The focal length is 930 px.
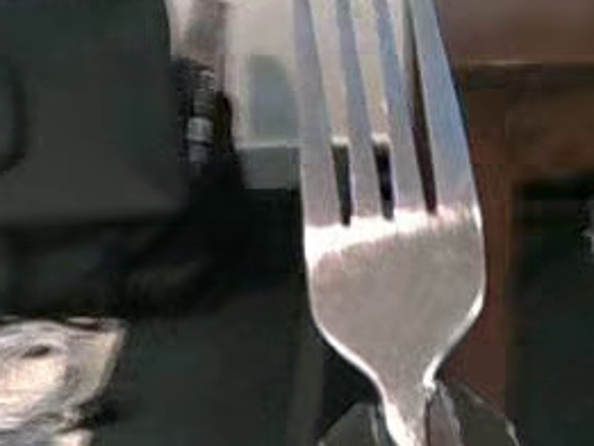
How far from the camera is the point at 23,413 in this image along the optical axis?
124.1 cm

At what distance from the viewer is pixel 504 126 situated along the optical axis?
0.493 m

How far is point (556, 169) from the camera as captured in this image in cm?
50.4

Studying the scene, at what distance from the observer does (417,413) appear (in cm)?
10.3

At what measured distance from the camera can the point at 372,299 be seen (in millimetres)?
118

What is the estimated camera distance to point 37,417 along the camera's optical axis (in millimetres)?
1233

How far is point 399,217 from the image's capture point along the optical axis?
12.4 centimetres

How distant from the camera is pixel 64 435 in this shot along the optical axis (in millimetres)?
1211

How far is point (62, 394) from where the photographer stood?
4.167 ft

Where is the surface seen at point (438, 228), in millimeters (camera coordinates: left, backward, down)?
(-18, -121, 1)
